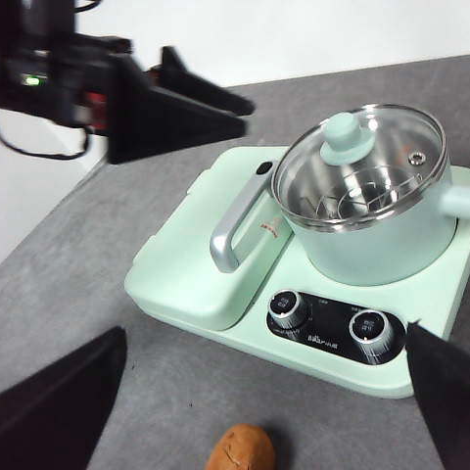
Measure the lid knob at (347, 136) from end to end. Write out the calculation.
Actual size ≈ 4.2 cm
Edge pixels: (347, 113), (347, 164)
Size in the image = 164 − 113 = 51 px
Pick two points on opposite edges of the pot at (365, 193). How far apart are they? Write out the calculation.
Actual size ≈ 15.2 cm
Edge pixels: (389, 105), (435, 259)
Size in the image = √((435 − 389)² + (259 − 105)²) = 161 px
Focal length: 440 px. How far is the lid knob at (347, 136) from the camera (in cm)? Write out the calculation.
Depth = focal length × actual size ÷ size in the image = 440 × 4.2 ÷ 51 = 36.2 cm
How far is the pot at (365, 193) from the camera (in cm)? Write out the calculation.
Depth = focal length × actual size ÷ size in the image = 440 × 15.2 ÷ 161 = 41.5 cm
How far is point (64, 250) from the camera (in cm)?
79.3
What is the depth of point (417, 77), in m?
0.710
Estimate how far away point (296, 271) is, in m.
0.459
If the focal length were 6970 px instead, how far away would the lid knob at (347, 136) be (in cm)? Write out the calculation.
Depth = focal length × actual size ÷ size in the image = 6970 × 4.2 ÷ 51 = 574.0 cm
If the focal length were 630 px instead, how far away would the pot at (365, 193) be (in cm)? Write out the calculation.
Depth = focal length × actual size ÷ size in the image = 630 × 15.2 ÷ 161 = 59.5 cm
